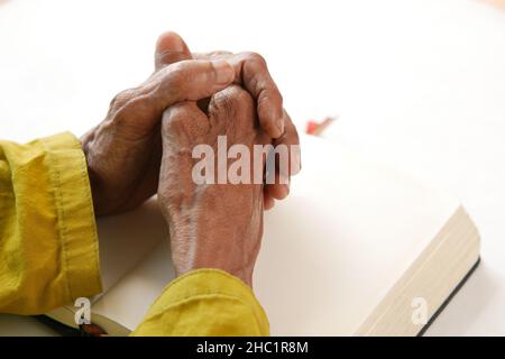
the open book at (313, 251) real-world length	329 mm
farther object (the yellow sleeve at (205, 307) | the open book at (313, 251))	the open book
